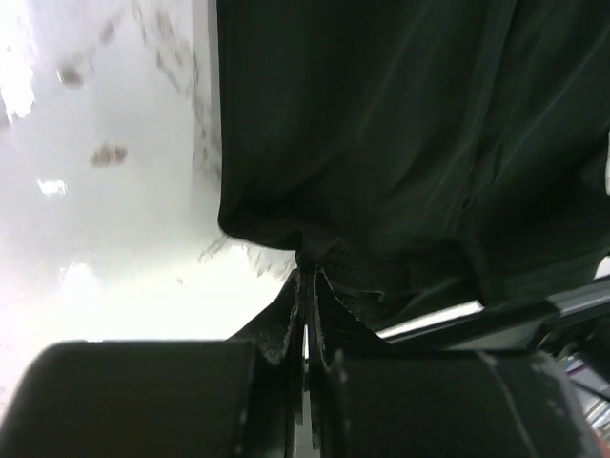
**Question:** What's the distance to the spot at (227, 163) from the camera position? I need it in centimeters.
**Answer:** ~13.4 cm

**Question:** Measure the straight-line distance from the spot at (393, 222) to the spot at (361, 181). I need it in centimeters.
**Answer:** ~3.2 cm

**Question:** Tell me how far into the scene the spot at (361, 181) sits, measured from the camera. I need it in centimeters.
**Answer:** ~16.1 cm

